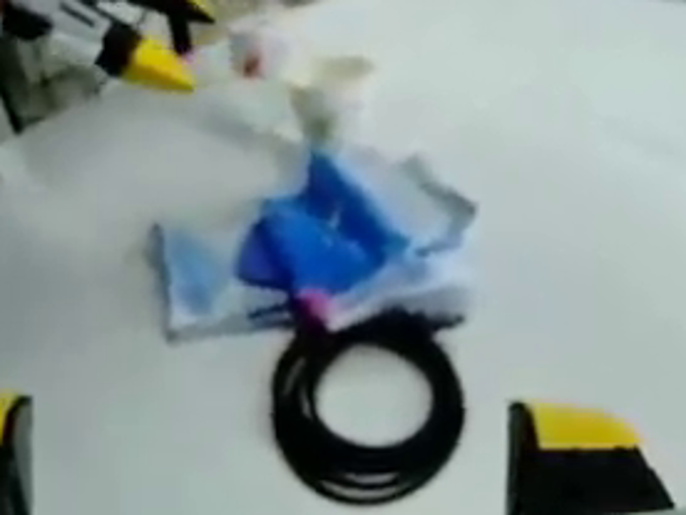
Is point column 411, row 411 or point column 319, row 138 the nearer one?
point column 411, row 411
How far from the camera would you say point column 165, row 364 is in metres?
approximately 0.308 m
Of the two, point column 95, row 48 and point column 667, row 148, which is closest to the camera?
point column 95, row 48
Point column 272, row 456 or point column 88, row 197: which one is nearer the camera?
point column 272, row 456
